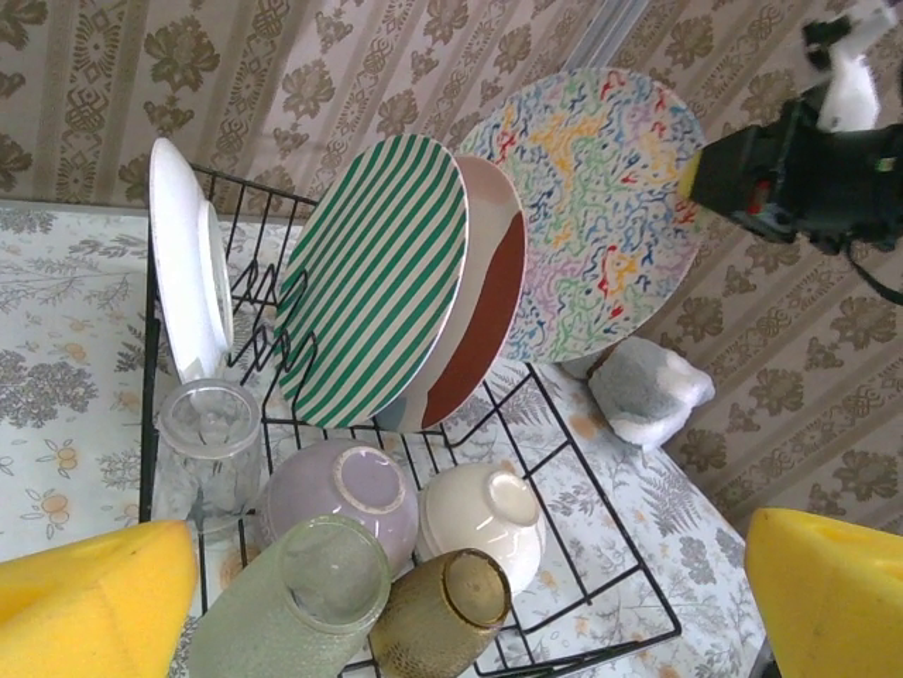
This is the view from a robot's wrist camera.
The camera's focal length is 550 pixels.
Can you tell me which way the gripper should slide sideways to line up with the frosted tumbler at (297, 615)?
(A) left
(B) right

A

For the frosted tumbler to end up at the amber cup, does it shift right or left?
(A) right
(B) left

A

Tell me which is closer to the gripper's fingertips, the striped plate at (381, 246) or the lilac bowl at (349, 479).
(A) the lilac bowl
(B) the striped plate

A

